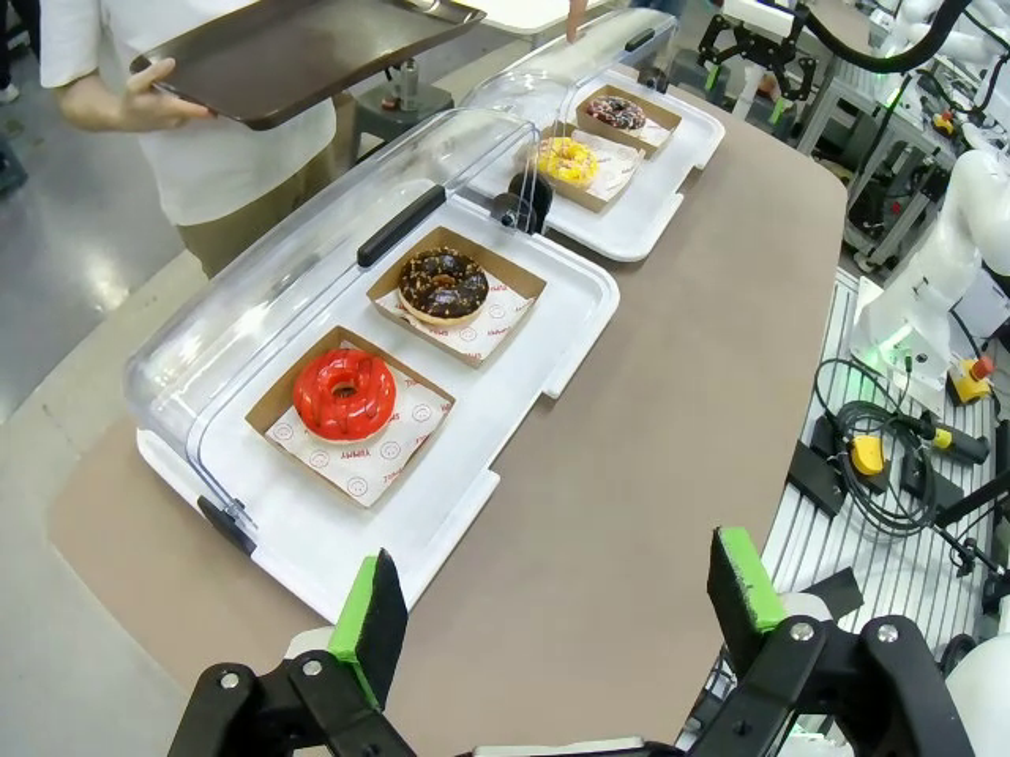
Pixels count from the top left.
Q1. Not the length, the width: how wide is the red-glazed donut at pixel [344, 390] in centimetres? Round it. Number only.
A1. 9

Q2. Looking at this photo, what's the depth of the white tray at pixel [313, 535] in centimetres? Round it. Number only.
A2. 45

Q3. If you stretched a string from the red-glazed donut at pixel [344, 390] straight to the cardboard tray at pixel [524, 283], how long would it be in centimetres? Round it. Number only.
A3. 23

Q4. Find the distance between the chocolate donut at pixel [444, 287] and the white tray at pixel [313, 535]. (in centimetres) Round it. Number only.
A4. 28

